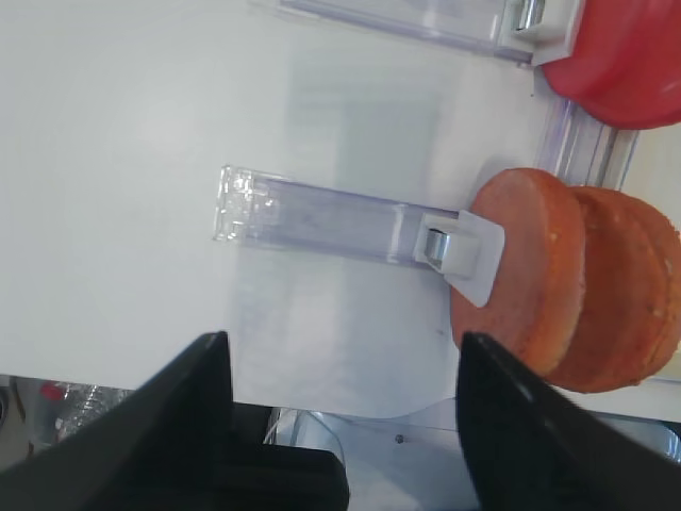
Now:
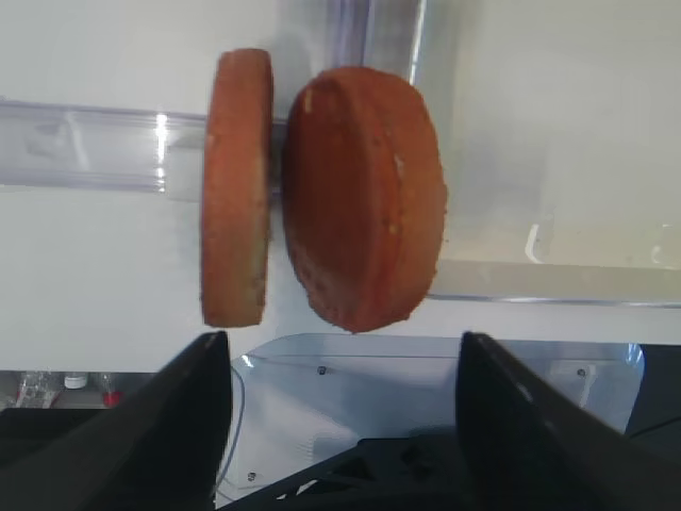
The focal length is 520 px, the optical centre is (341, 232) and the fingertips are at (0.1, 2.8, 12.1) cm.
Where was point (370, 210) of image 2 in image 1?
[630, 298]
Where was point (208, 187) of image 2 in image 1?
[548, 270]
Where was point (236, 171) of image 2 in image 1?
[570, 260]
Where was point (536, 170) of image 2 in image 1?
out of view
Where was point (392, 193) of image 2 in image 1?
[659, 286]
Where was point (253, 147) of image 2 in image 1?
[580, 244]
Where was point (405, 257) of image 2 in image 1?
[667, 334]
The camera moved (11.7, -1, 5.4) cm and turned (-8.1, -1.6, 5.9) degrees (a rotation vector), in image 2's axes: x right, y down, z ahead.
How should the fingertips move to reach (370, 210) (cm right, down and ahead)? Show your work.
In image 1: (630, 298)
Lens distortion: small
Without the rotation = (630, 298) rotated by (8.1, 1.6, -5.9) degrees = (650, 194)
Disparity in x = 650 - 370 = 280 px
Pixels from centre = 650 - 341 = 309 px
Depth = (focal length × move right - pixels from centre × move ahead) / disparity = (520 × 11.7 - 309 × 5.4) / 280 = (6084 - 1668.6) / 280 = 4415.4 / 280 = 15.8 cm
Right of the camera = (x - centre x) × depth / focal length = (370 - 341) × 15.8 / 520 = 0.9 cm
Down from the camera = (y - centre y) × depth / focal length = (210 - 232) × 15.8 / 520 = -0.7 cm
Offset = (right, down, depth) - fingertips = (0.9, -0.7, 15.8) - (0.1, 2.8, 12.1) = (0.8, -3.5, 3.7) cm
Between the fingers? no
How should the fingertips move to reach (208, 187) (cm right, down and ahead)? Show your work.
In image 1: (548, 270)
Lens distortion: small
Without the rotation = (548, 270) rotated by (8.1, 1.6, -5.9) degrees = (565, 174)
Disparity in x = 565 - 208 = 357 px
Pixels from centre = 565 - 341 = 224 px
Depth = (focal length × move right - pixels from centre × move ahead) / disparity = (520 × 11.7 - 224 × 5.4) / 357 = (6084 - 1209.6) / 357 = 4874.4 / 357 = 13.7 cm
Right of the camera = (x - centre x) × depth / focal length = (208 - 341) × 13.7 / 520 = -3.5 cm
Down from the camera = (y - centre y) × depth / focal length = (187 - 232) × 13.7 / 520 = -1.2 cm
Offset = (right, down, depth) - fingertips = (-3.5, -1.2, 13.7) - (0.1, 2.8, 12.1) = (-3.6, -4.0, 1.6) cm
Between the fingers? no
